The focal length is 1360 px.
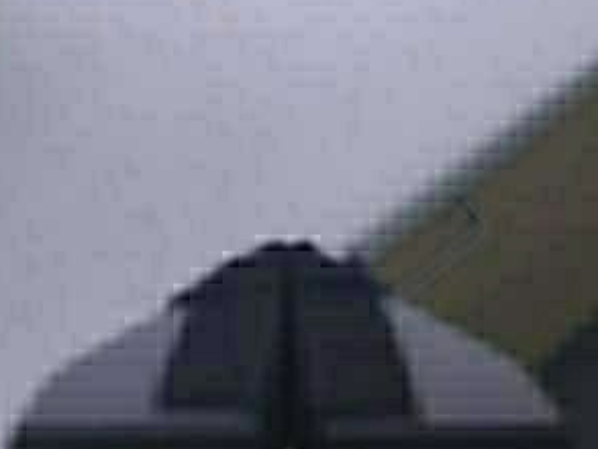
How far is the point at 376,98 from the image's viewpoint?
0.612 m

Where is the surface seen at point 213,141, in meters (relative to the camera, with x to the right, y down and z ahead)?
(-0.037, -0.036, 0.589)

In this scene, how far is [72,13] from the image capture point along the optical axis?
0.620 meters

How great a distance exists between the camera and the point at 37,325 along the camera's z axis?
53.1 centimetres

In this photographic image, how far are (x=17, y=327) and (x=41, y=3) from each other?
0.169 meters

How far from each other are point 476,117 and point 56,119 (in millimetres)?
187

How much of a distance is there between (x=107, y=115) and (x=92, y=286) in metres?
0.086

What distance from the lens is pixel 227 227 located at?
566 mm

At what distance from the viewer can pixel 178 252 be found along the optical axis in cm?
55.6

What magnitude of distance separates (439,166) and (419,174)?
10 millimetres

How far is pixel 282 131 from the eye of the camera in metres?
0.596

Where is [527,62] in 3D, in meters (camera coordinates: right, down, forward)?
(0.107, -0.076, 0.635)

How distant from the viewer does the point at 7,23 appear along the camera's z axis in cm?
61.2

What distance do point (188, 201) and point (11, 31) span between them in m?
0.120

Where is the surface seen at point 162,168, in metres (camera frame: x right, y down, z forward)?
(-0.058, -0.024, 0.578)

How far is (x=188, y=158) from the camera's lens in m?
0.583

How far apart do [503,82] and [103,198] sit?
193mm

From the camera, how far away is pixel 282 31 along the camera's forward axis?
62.8 cm
